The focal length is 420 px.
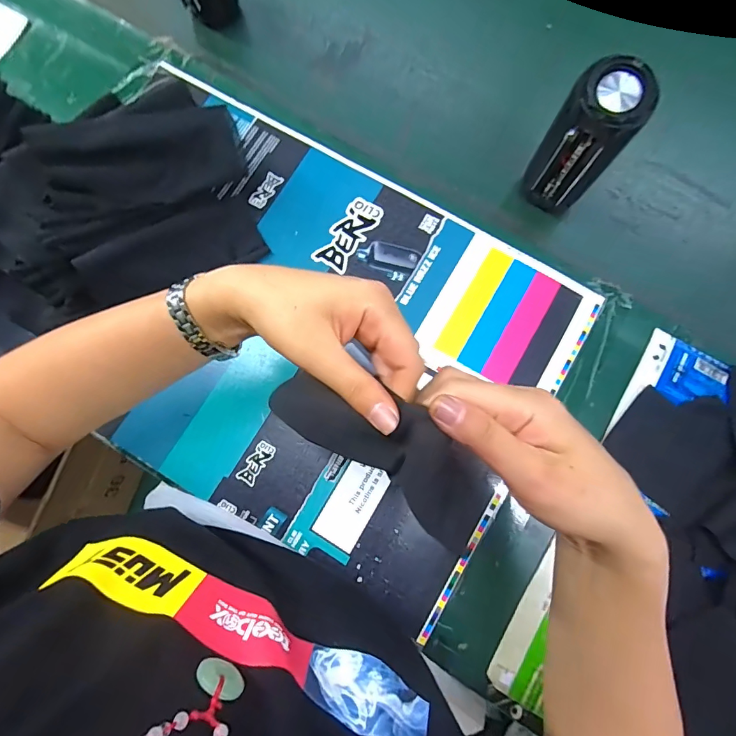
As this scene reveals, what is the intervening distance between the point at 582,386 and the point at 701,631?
0.224 m

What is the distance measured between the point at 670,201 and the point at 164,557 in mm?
578

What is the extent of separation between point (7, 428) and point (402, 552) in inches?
12.33

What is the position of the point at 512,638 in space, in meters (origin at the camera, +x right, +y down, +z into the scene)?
(0.127, 0.238, 0.372)

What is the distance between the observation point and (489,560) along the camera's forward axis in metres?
0.386

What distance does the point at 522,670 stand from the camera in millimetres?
367

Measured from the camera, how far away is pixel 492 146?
1.553 feet

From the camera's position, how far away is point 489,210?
18.18 inches

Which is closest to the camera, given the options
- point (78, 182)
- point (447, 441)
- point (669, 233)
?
point (447, 441)

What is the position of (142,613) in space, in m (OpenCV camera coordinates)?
(-0.107, 0.116, 0.200)

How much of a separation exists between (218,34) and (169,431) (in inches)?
18.54

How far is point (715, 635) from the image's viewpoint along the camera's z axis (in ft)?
1.153

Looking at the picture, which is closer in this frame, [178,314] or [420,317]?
[178,314]

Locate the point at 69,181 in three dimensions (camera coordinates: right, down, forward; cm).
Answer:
(-25.3, -15.8, 35.6)

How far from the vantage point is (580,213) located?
45.9 centimetres

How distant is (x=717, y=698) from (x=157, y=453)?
52.6 centimetres

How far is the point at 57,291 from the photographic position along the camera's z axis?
1.277 feet

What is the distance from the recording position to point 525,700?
360 mm

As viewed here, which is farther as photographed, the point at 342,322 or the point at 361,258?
the point at 361,258

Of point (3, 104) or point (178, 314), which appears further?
point (3, 104)

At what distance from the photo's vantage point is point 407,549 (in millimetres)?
381

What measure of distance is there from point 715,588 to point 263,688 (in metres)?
0.390

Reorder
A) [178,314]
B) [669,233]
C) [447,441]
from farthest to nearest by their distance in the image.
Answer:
1. [669,233]
2. [178,314]
3. [447,441]
